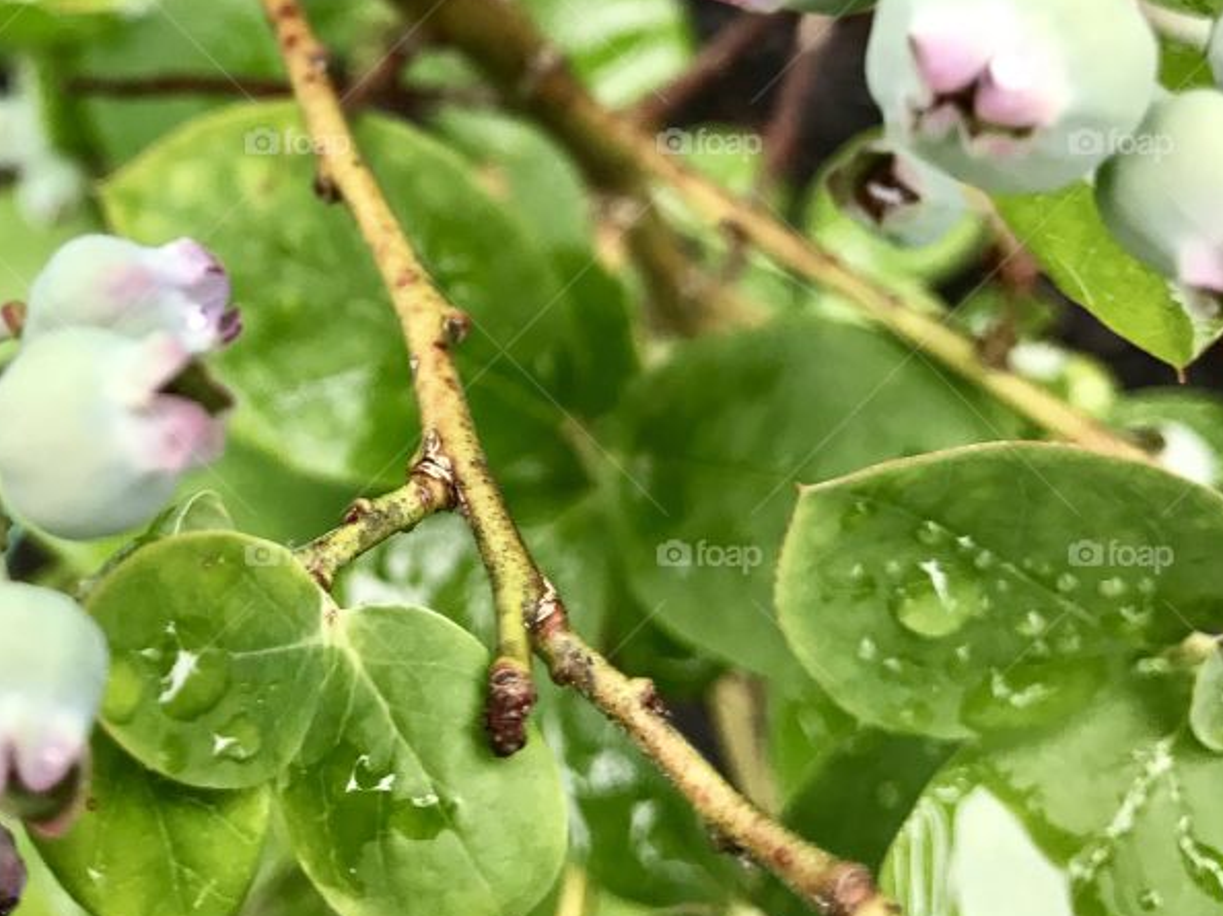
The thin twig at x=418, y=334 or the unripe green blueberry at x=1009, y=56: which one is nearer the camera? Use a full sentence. In the depth comparison of the thin twig at x=418, y=334 and the unripe green blueberry at x=1009, y=56, the closer one is the unripe green blueberry.
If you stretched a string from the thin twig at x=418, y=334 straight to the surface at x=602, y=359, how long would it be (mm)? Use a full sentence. The distance from the thin twig at x=418, y=334 to the surface at x=602, y=359 is 77 millimetres.
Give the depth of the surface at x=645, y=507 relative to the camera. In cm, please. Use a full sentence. Looking through the camera, the surface at x=645, y=507 is about 22.6 centimetres away.
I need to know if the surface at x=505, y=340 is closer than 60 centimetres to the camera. Yes.
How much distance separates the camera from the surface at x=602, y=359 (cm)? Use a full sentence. The z-distance from the camera to the surface at x=602, y=359 is 23.9 centimetres.
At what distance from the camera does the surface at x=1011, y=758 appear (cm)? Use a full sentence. The z-distance from the camera to the surface at x=1011, y=758 is 16.2 centimetres.
